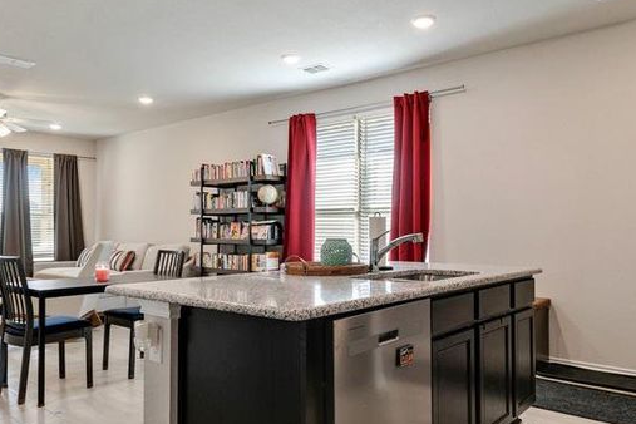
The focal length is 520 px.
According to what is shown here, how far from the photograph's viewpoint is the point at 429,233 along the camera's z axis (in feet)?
15.9

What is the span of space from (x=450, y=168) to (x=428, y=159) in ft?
0.74

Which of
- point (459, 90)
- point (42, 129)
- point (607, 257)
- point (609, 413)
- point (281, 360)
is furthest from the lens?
point (42, 129)

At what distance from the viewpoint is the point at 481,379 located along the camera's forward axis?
250 cm

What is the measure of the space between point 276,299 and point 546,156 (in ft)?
10.7

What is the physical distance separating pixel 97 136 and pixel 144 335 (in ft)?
25.9

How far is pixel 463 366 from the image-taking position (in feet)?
7.76

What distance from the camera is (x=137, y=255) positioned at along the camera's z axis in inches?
301

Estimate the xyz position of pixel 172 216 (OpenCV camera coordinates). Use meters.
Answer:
(-2.15, 0.06, 7.85)

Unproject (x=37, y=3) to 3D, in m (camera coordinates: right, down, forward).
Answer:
(-1.89, -1.41, 3.56)

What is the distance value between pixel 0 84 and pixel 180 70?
6.86ft

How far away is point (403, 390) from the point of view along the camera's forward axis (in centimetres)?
194

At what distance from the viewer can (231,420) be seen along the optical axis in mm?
1775

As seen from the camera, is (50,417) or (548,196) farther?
(548,196)

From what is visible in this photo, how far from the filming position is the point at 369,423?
1780 mm

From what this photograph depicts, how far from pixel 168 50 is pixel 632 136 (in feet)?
12.4

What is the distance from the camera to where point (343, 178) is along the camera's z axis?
18.7 feet

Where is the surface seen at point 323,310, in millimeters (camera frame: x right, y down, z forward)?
(17, 295, 1581)

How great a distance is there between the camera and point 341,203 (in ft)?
18.7

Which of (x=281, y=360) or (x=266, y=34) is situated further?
(x=266, y=34)

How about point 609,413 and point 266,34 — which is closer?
point 609,413

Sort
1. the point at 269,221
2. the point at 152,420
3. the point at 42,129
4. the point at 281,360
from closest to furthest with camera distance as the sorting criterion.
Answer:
the point at 281,360 → the point at 152,420 → the point at 269,221 → the point at 42,129

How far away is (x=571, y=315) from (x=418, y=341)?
264 centimetres
